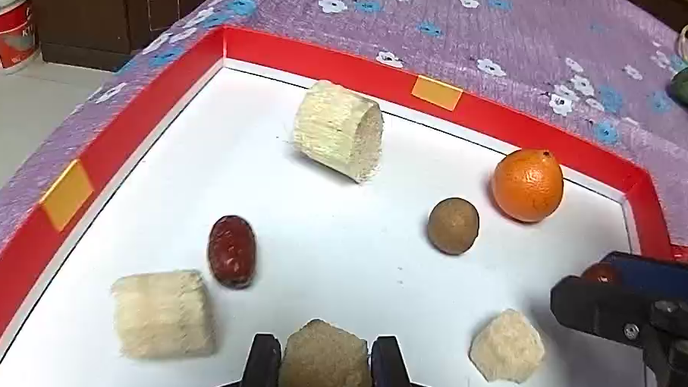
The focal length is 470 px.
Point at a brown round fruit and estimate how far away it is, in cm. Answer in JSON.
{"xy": [454, 219], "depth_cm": 17.8}
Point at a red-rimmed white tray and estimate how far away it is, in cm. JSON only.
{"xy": [29, 380], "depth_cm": 13.4}
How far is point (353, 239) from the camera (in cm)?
18.9
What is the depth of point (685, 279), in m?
0.135
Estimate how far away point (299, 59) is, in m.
0.244
